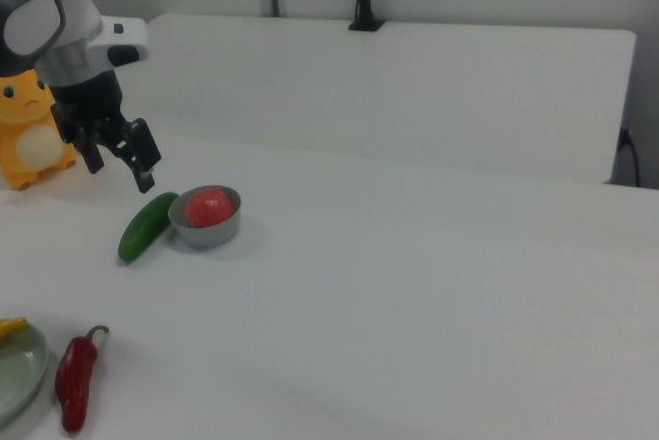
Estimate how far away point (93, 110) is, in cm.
85.6
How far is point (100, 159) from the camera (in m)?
0.987
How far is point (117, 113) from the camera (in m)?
0.877
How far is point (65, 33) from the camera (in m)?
0.789
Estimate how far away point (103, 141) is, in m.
0.893
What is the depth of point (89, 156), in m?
0.970
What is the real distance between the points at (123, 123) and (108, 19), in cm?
11.8
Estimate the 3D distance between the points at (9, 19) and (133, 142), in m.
0.214
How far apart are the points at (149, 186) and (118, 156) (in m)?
0.056
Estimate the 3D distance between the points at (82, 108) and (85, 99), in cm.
1.2
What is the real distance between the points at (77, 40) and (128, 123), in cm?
11.8
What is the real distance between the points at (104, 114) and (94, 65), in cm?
6.7
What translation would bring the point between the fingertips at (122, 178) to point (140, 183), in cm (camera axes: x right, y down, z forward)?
3.0, 0.6, -4.3
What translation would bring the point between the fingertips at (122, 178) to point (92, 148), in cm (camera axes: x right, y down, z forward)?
-3.9, -3.8, 0.4
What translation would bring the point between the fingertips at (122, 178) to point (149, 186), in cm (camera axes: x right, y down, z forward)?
4.1, 0.9, -4.0
